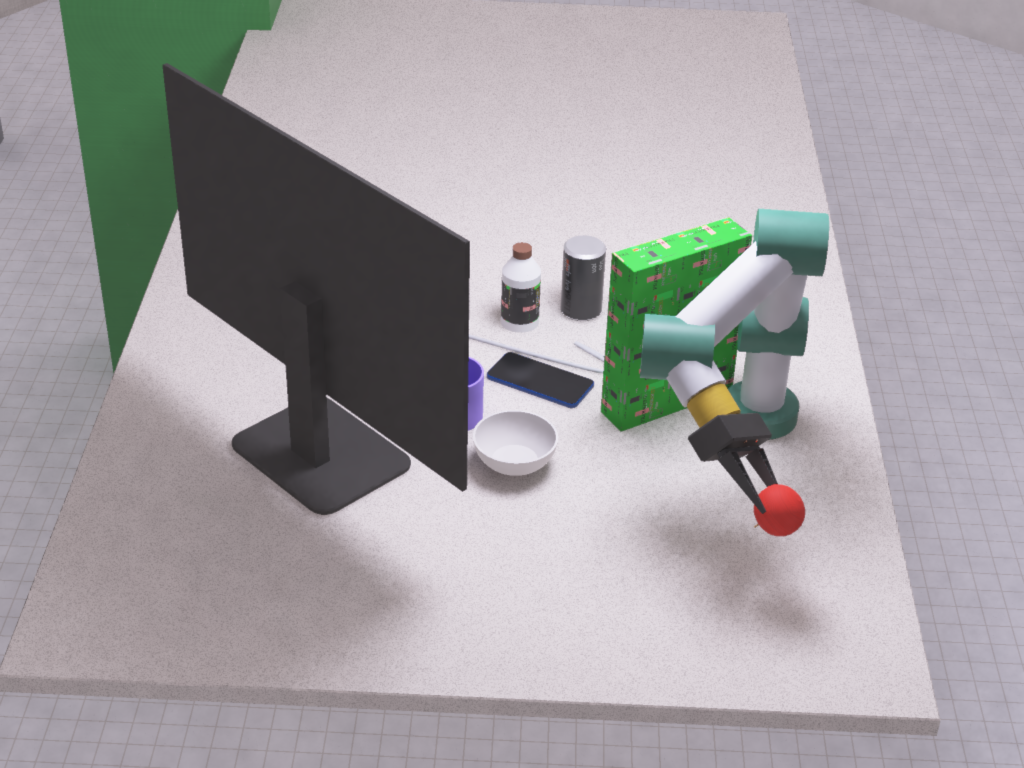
Between the bottle at (520, 290) and the monitor at (324, 301), the one lying at greater depth is the bottle.
The camera sees the spot at pixel (167, 177) at a depth of 3.66 m.
The range from the camera to the spot at pixel (554, 519) is 2.25 m.
The spot at pixel (198, 234) sits 2.34 m from the camera.
From the lens, the can at (583, 277) is about 2.57 m away.
From where the picture was taken, the spot at pixel (207, 321) is about 2.60 m away.
